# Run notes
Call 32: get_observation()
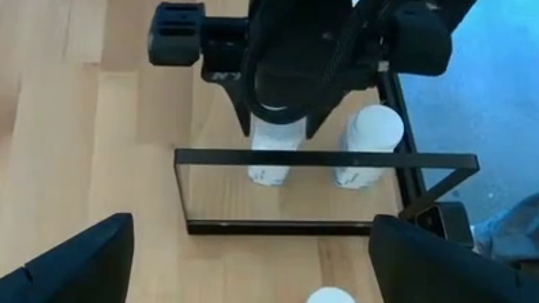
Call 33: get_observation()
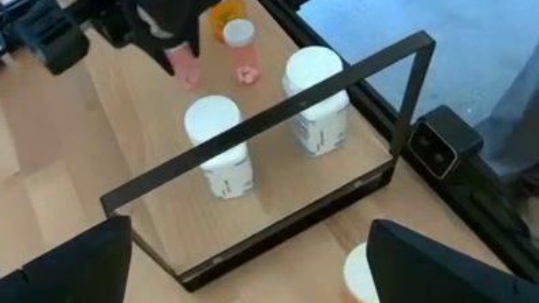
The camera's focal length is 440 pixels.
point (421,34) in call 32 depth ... 27 cm
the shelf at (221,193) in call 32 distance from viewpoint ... 42 cm
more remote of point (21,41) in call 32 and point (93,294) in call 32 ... Point (21,41) in call 32
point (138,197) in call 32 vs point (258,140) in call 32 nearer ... Point (258,140) in call 32
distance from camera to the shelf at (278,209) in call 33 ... 36 cm
